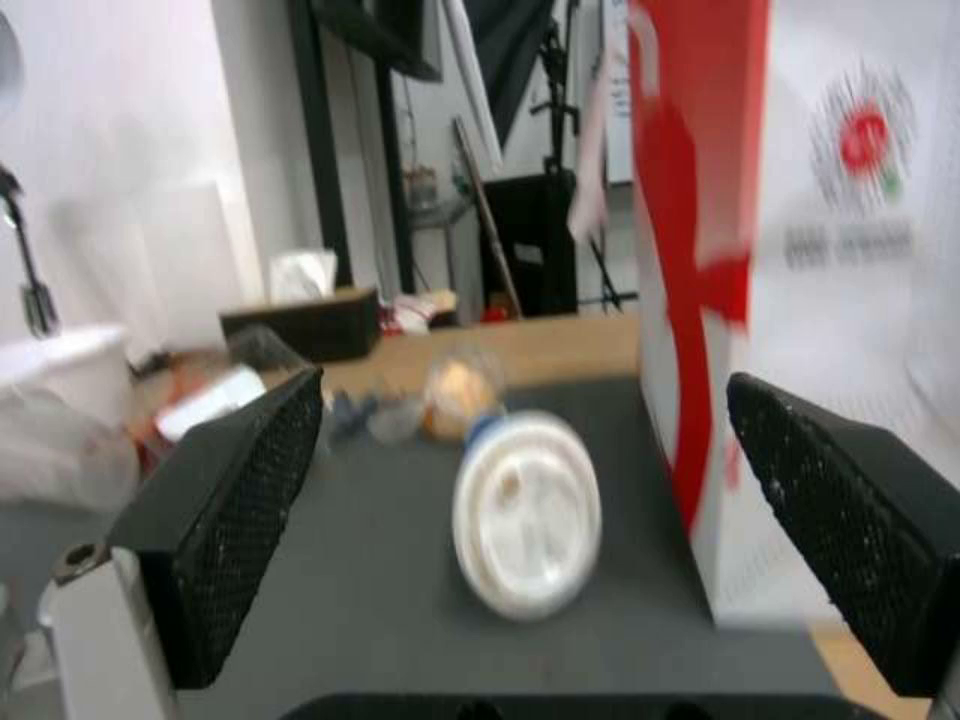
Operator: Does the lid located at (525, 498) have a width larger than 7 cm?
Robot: Yes
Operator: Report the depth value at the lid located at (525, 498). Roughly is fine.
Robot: Approximately 11 in
